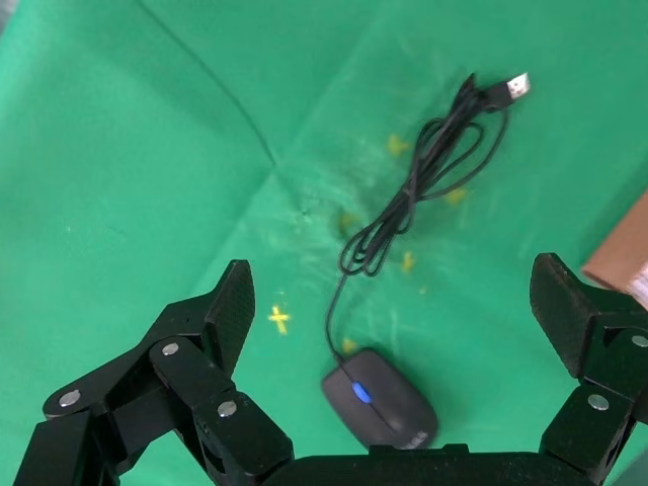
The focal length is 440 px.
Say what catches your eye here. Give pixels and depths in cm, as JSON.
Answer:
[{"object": "mouse", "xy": [380, 398], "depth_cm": 34.5}, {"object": "USB plug", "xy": [515, 85], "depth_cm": 28.7}]

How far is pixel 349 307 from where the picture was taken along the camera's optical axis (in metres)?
0.337

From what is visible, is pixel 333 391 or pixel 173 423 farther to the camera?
pixel 333 391

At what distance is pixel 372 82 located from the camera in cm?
28.5

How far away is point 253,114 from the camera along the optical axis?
28.7 cm

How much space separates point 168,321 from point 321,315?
22.7cm

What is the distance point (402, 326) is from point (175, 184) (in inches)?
7.69

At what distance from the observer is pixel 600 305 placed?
109 mm

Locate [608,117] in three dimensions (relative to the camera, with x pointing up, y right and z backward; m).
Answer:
(0.090, 0.204, -0.300)

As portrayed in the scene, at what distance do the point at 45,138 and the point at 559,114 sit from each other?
336 mm

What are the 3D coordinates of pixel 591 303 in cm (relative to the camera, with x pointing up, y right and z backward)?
(-1.6, 7.1, -11.1)

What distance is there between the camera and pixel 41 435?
0.269ft

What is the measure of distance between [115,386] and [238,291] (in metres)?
0.046

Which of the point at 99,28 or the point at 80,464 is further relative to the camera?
the point at 99,28

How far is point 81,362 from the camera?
0.334 metres

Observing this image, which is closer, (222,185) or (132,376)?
(132,376)

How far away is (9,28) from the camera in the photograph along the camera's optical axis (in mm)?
264

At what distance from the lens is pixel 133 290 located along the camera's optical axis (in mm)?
320
